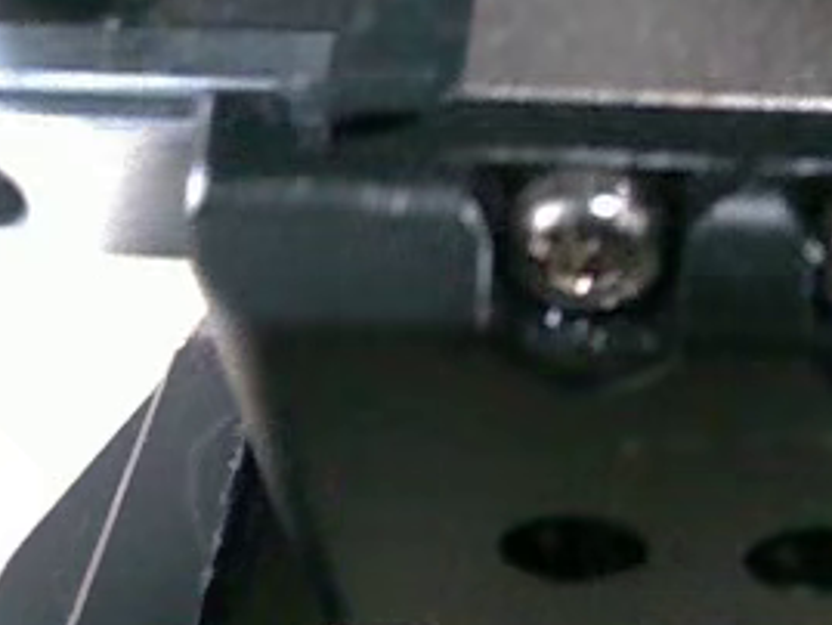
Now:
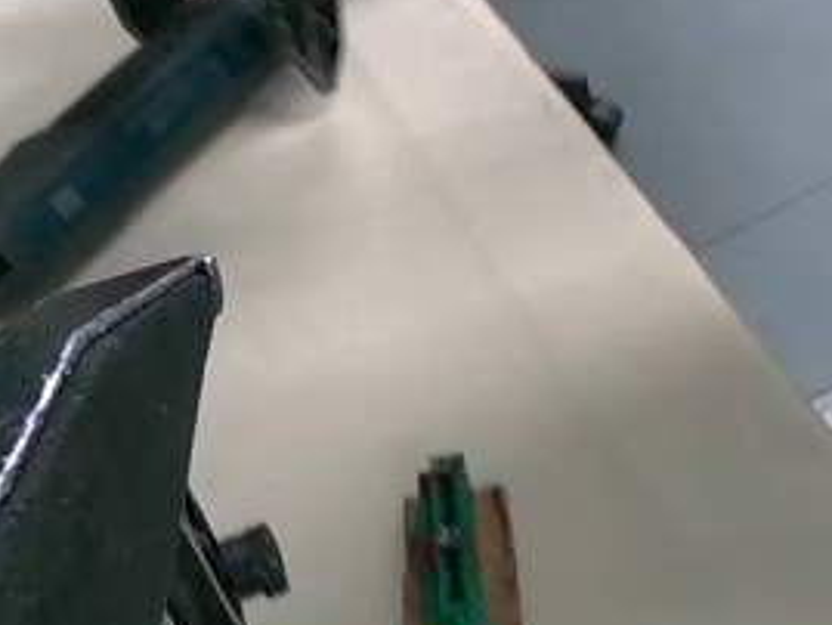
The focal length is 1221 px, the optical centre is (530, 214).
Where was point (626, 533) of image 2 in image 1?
out of view
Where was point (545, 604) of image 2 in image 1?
out of view
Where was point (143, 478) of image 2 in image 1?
on the gripper
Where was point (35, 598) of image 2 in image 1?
on the gripper
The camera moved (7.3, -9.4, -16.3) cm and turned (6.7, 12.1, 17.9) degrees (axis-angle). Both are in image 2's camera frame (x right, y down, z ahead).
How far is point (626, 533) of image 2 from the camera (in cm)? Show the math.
Same point in image 1: out of view, so can't triangulate
Estimated depth ≈ 29.6 cm
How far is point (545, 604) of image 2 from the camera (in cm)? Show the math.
Same point in image 1: out of view, so can't triangulate
Estimated depth ≈ 28.5 cm
